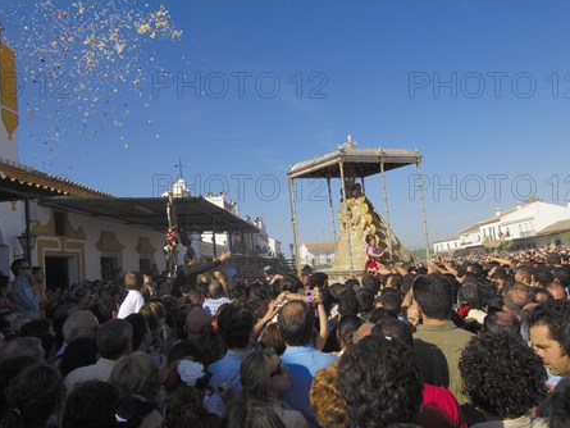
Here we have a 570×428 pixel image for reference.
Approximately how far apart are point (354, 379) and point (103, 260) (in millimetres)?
14441

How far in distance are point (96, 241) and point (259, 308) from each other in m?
10.8

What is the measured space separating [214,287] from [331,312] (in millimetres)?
1456

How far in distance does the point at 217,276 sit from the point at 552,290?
4436mm

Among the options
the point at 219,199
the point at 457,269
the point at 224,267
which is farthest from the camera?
the point at 219,199

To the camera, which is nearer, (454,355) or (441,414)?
(441,414)

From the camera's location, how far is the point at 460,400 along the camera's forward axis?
2.87 m

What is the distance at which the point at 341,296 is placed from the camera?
5.04 m

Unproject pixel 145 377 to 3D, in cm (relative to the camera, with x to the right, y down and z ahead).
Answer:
(-74, 87, 258)

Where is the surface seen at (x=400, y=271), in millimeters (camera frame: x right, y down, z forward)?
(2408, 1194, 10277)

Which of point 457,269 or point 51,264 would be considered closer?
point 457,269

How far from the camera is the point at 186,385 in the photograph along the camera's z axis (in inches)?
94.7

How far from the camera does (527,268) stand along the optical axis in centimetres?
680

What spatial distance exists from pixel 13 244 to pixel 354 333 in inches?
389

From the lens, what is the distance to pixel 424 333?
3185 millimetres

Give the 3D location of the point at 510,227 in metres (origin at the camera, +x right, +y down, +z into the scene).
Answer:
(31.52, 1.90, 69.07)

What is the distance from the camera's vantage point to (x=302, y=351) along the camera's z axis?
10.4 feet

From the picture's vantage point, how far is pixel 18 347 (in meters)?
3.04

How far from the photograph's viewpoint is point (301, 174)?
50.7 ft

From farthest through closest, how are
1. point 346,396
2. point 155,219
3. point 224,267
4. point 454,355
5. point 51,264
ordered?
point 155,219, point 51,264, point 224,267, point 454,355, point 346,396

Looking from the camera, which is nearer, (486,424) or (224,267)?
(486,424)

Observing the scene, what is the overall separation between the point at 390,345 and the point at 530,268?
5.97 m

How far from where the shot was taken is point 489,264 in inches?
398
